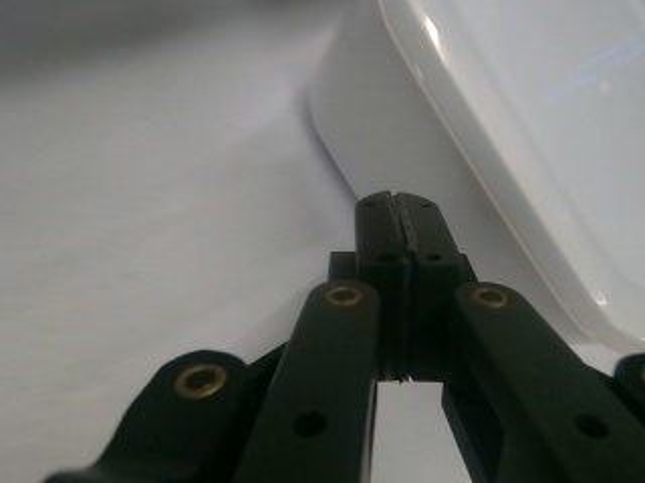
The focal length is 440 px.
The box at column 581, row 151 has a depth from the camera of 10.2 centimeters.
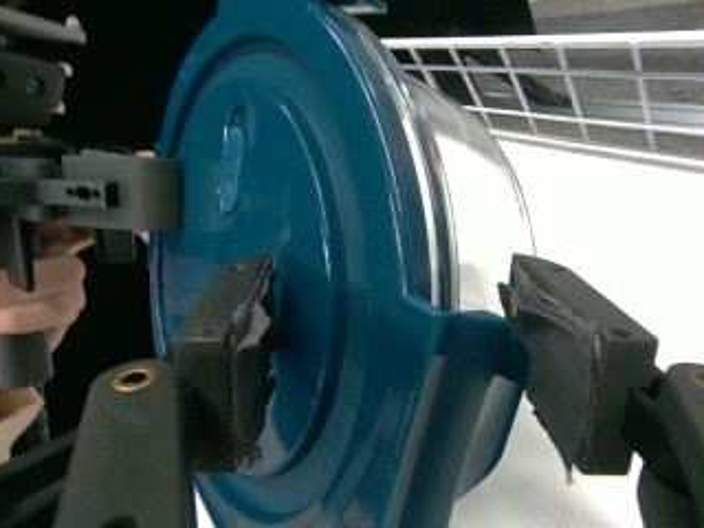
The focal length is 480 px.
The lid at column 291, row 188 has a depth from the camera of 9.8 centimeters.
